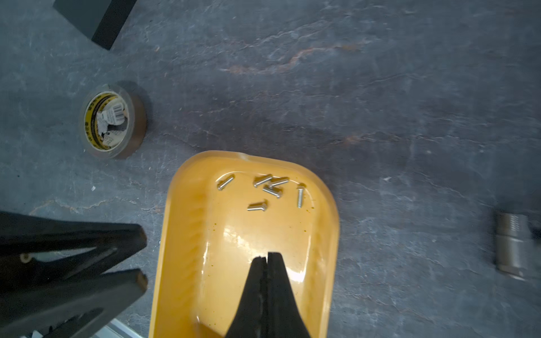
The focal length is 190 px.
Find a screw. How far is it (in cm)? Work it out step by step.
Location: (222, 183)
Edge pixels: (217, 188), (233, 174)
Span in the image = √((233 − 217)² + (188 − 174)²) = 21 px
Physical span ≈ 2.6 cm
Distance = focal length × physical span ÷ span in the image = 190 × 2.6 ÷ 21 = 23.5 cm
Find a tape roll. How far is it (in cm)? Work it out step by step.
Location: (113, 116)
Edge pixels: (112, 84), (112, 157)
Span in the image = 157 − 84 = 73 px
Physical span ≈ 9.5 cm
Distance = focal length × physical span ÷ span in the image = 190 × 9.5 ÷ 73 = 24.7 cm
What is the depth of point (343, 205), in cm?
21.7
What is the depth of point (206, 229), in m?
0.246
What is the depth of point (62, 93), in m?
0.312
